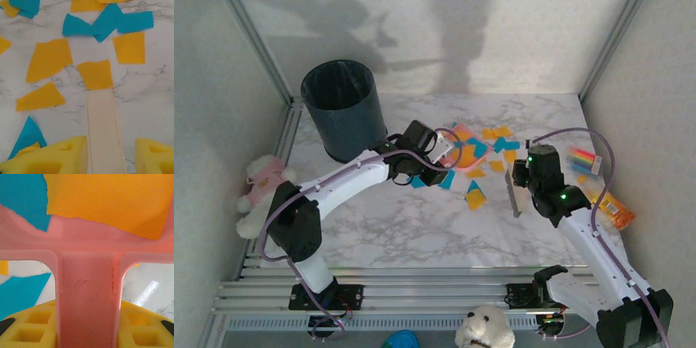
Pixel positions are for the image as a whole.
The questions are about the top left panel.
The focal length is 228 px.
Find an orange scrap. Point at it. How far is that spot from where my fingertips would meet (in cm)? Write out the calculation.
Where the fingertips would meet: pixel (111, 148), depth ≈ 9.3 cm
Orange scrap: pixel (95, 74), depth ≈ 32.7 cm
Forward = object depth - fingertip depth = 32.7 - 9.3 = 23.4 cm
Right of the fingertips ≈ -2.2 cm
Down from the fingertips ≈ -1.5 cm
Straight-line distance = √(forward² + right² + down²) = √(23.4² + (-2.2)² + (-1.5)²) = 23.6 cm
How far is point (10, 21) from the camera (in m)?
0.382
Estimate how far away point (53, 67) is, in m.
0.337
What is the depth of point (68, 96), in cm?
31.5
